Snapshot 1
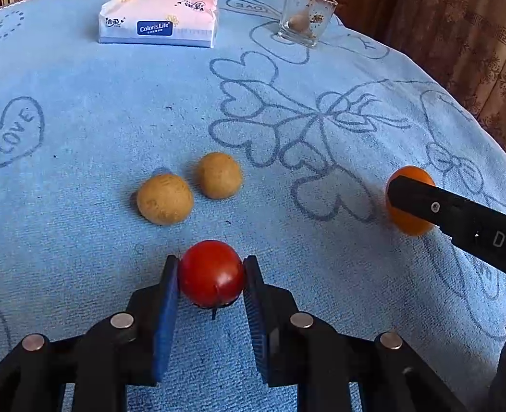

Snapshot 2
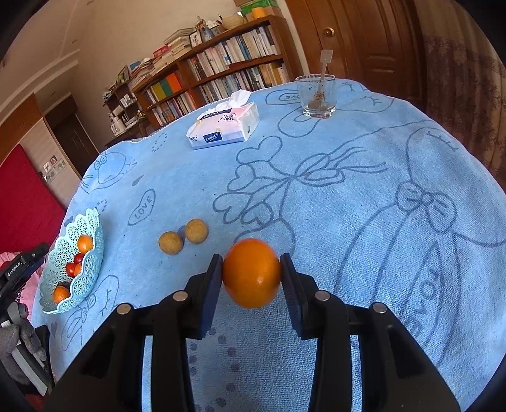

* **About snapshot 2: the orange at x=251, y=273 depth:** 104 mm
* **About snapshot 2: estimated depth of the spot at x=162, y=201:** 290 mm
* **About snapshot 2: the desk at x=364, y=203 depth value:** 170 mm
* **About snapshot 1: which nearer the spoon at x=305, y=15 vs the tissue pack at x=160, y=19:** the tissue pack
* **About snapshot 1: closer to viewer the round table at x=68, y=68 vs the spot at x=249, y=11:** the round table at x=68, y=68
